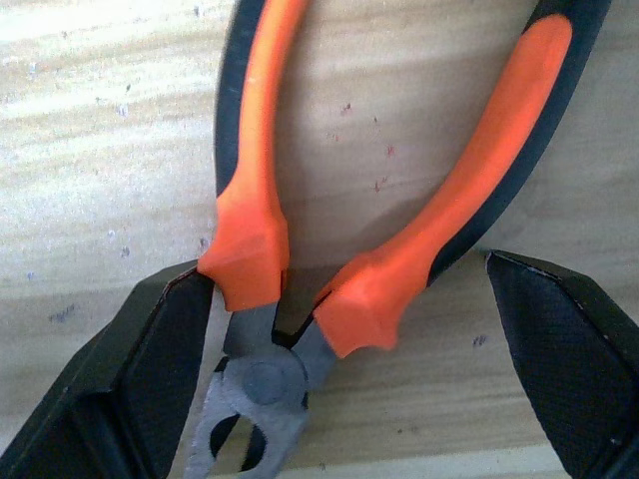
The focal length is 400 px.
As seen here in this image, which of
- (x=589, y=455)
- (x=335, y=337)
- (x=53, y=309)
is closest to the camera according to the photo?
(x=589, y=455)

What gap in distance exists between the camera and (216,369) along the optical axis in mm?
95

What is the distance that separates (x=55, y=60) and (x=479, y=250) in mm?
117

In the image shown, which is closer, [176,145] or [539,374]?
[539,374]

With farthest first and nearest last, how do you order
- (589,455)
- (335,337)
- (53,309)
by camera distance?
1. (53,309)
2. (335,337)
3. (589,455)

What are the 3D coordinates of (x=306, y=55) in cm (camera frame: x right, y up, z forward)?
(-0.2, 4.3, 9.1)

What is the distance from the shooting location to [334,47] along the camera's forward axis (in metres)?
0.091

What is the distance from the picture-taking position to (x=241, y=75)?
7.9 cm

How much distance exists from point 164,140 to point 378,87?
0.055 m

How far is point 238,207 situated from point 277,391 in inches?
1.74

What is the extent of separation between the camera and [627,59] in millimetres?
92

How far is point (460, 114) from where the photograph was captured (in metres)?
0.095

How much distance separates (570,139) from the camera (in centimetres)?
9.6

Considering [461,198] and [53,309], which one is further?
[53,309]

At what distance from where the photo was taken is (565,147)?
0.318 feet

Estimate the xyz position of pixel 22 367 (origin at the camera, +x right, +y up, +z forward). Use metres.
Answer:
(-0.083, -0.037, 0.112)

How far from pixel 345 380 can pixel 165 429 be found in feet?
0.177

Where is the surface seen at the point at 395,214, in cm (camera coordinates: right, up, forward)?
(2.1, 0.6, 9.9)

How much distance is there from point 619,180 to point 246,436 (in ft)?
0.398

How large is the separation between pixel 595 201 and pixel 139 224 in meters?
0.120

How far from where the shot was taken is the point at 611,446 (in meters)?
0.061

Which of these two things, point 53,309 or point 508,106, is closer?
point 508,106

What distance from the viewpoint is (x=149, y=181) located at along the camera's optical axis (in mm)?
102
